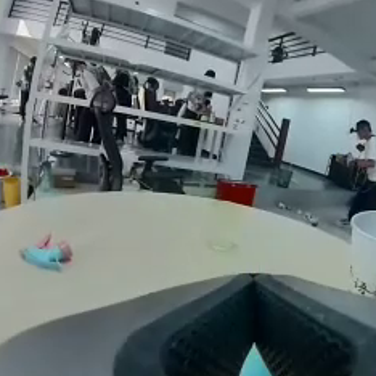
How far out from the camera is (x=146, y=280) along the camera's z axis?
0.423m

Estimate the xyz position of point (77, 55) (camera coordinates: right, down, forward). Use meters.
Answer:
(-1.057, -1.167, 2.024)

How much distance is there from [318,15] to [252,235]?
345.0 cm

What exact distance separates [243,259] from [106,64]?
2.489m

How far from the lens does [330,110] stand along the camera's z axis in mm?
4512

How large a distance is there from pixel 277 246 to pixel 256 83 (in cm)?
220.8

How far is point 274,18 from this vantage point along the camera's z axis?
8.656ft

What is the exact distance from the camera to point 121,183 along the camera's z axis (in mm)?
1537

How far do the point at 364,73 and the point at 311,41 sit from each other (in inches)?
49.89

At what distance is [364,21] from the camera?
85.93 inches

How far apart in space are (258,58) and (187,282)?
260.9cm

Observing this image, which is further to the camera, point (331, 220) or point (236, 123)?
point (331, 220)

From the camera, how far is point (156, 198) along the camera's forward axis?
84.9 centimetres

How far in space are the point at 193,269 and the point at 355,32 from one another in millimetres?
3966

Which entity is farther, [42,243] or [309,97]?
[309,97]

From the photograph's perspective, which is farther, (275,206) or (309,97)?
(309,97)

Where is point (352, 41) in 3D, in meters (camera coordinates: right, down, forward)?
(2.495, -2.320, 2.790)

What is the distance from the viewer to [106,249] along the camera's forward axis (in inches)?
19.41

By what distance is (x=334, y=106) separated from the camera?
4.410 metres

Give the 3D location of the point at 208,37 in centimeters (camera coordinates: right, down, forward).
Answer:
(13.6, -140.8, 203.0)

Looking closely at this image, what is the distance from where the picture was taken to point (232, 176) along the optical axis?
269.9cm

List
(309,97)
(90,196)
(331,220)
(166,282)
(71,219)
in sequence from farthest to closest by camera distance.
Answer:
(309,97) → (331,220) → (90,196) → (71,219) → (166,282)

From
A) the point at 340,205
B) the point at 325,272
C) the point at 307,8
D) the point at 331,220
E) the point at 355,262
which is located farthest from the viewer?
the point at 340,205
